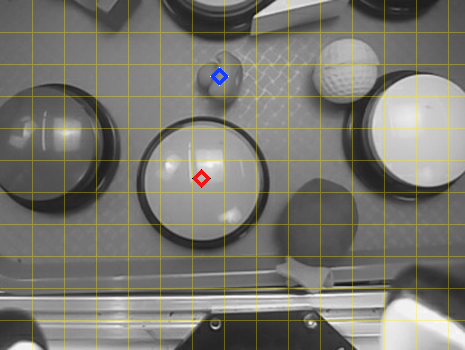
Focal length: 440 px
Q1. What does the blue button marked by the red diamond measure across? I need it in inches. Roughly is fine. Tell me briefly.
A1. 3 inches, roughly.

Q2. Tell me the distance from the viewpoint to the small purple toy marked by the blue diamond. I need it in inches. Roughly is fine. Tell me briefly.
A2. Depth: 11 inches.

